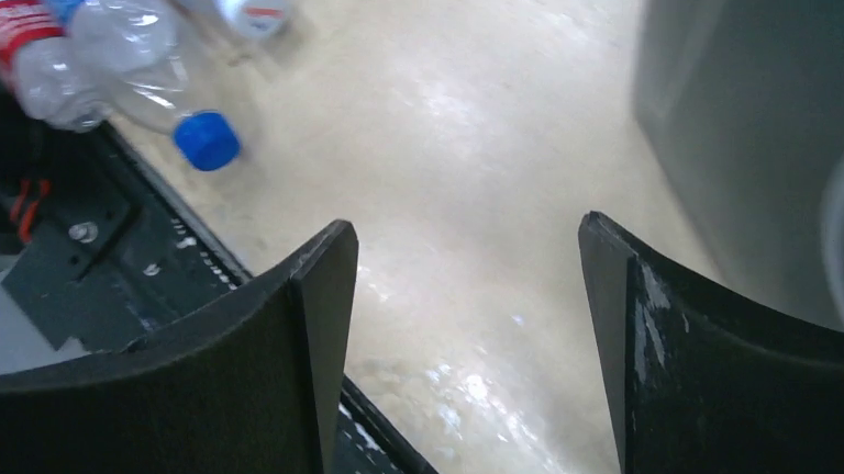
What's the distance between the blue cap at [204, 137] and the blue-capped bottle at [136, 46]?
0.086 m
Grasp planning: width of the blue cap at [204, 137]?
0.035 m
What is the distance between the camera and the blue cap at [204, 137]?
0.320 m
